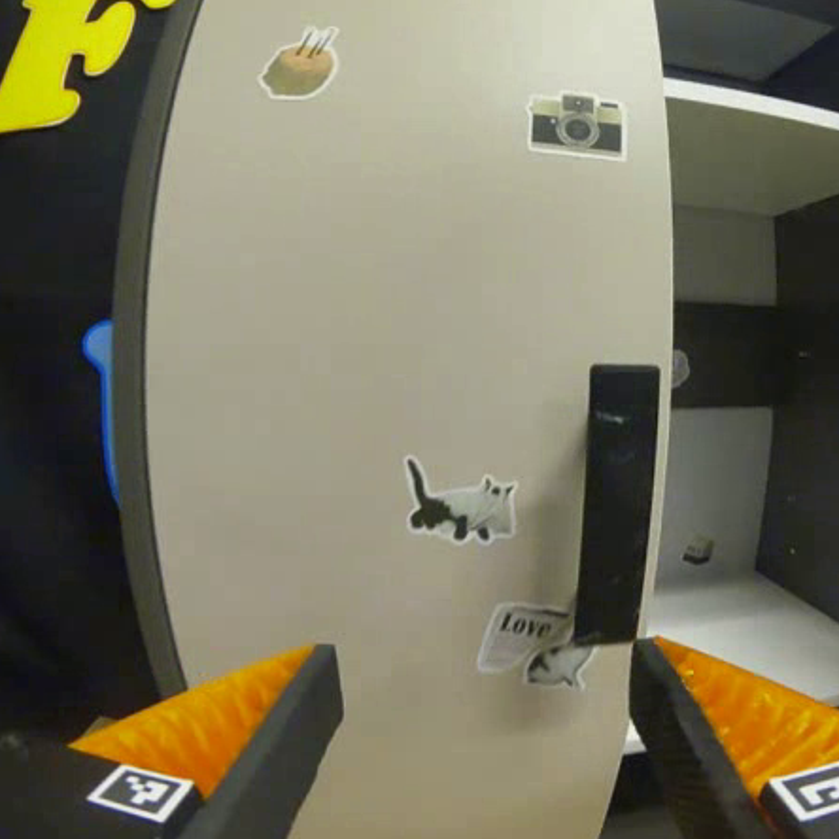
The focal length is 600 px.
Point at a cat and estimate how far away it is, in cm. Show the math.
Pixel: (460, 513)
Endpoints: (415, 495), (512, 516)
Size in pixels = sqrt((512 - 415)^2 + (516 - 495)^2) = 99 px
Real size: about 4.7 cm
Distance from the camera = focal length * real size / size in pixels = 600 * 4.7 / 99 = 28.5 cm
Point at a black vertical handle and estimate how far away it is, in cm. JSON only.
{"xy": [620, 446], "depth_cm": 24.4}
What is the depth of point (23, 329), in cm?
61.1
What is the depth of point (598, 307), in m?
0.28
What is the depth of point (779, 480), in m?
0.58
